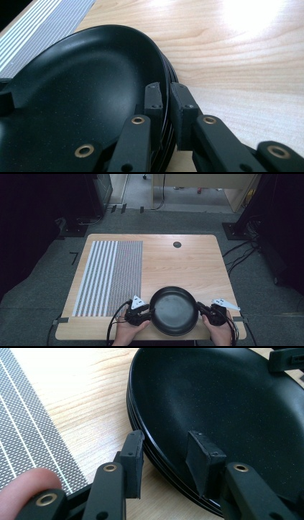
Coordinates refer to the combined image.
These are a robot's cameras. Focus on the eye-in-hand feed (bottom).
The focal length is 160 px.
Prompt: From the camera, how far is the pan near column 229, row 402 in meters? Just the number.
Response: 0.184

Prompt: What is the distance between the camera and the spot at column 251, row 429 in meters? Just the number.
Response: 0.172

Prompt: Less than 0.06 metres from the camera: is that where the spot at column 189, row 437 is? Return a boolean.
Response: false

